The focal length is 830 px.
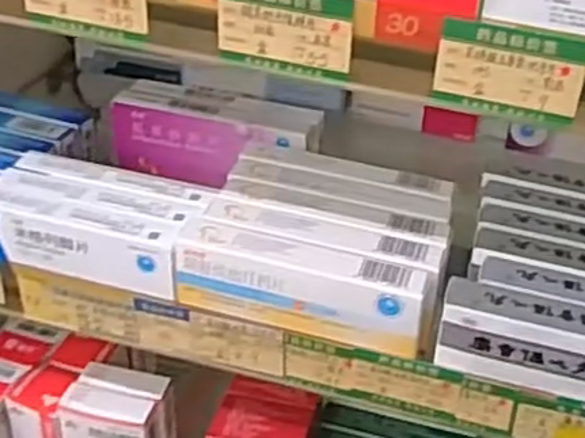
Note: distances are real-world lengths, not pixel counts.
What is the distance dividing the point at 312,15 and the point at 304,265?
138 millimetres

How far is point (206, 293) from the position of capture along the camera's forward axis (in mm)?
464

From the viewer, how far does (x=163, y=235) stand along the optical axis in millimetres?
457

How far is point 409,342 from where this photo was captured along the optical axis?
1.421 feet

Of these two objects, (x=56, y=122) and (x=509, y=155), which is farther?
(x=509, y=155)

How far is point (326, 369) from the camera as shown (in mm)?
466

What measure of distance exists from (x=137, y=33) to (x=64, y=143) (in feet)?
0.652

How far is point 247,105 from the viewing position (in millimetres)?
576

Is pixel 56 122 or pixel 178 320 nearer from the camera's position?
pixel 178 320

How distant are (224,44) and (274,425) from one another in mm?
277

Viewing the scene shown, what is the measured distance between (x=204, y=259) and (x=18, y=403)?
0.744 feet

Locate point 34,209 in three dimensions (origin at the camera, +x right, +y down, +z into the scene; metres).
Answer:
(-0.141, -0.006, 0.477)

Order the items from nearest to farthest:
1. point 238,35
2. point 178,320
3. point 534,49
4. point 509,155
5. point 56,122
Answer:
1. point 534,49
2. point 238,35
3. point 178,320
4. point 56,122
5. point 509,155

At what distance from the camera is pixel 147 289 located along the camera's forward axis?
1.548 feet

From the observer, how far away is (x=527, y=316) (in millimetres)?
408

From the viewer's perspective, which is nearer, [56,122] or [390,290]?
[390,290]

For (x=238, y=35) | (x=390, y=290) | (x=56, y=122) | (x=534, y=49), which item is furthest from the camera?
(x=56, y=122)

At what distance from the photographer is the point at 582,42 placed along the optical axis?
1.040ft

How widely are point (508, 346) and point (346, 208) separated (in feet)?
0.397

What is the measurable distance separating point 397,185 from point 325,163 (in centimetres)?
4.8

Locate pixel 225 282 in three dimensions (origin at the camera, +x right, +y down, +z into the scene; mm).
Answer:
(-35, 34, 454)

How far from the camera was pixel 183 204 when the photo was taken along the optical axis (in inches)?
18.97

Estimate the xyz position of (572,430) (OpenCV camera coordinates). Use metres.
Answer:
(0.147, 0.112, 0.432)
